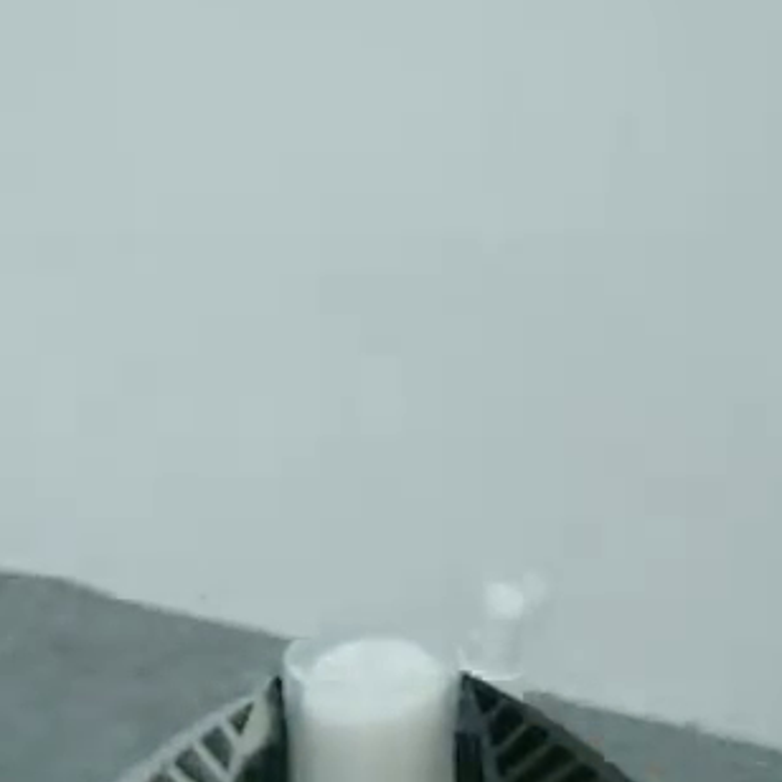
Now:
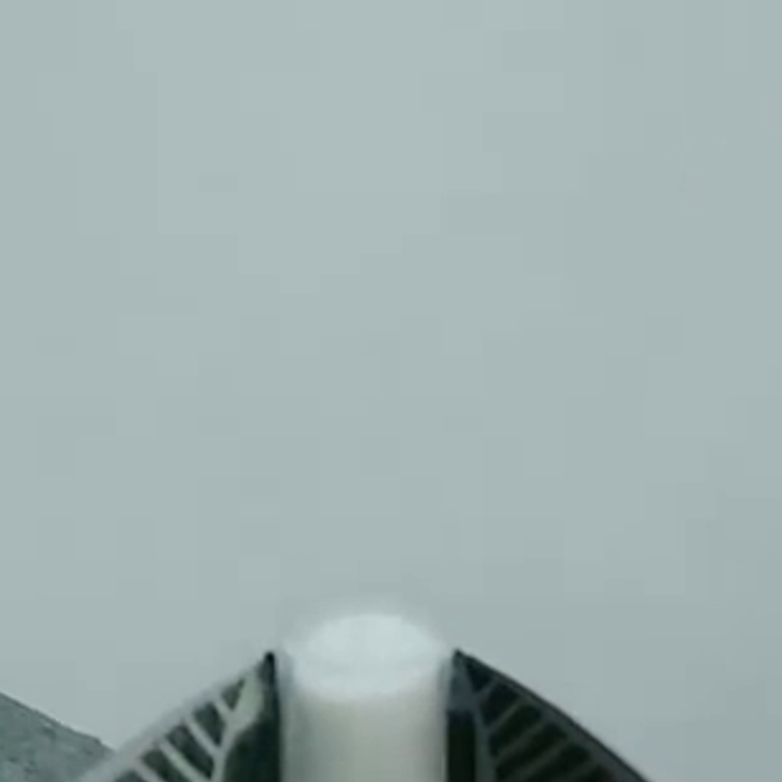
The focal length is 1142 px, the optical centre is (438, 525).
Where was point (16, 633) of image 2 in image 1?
[193, 561]
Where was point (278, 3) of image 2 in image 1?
out of view
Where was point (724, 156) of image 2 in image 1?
out of view
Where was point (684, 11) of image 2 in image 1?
out of view
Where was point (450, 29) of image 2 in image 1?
out of view
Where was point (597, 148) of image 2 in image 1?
out of view
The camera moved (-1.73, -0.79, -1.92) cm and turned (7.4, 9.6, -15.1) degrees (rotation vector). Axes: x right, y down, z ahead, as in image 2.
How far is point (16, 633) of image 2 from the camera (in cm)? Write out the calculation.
Match in image 1: (193, 561)
Lens distortion: small
Without the rotation = (193, 561) rotated by (-7.4, -9.6, 15.1) degrees = (-39, 619)
Parallax in x = -39 - 16 = -55 px
Pixels from centre = -39 - 438 = -477 px
Depth = (focal length * move right - pixels from centre * move ahead) / parallax = (1142 * (-1.73) - (-477) * (-1.92)) / (-55) = (-1975.66 - 915.84) / (-55) = -2891.5 / (-55) = 52.6 cm
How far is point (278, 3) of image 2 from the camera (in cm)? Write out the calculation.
Match in image 1: out of view, so can't triangulate
Depth ~ 44.4 cm
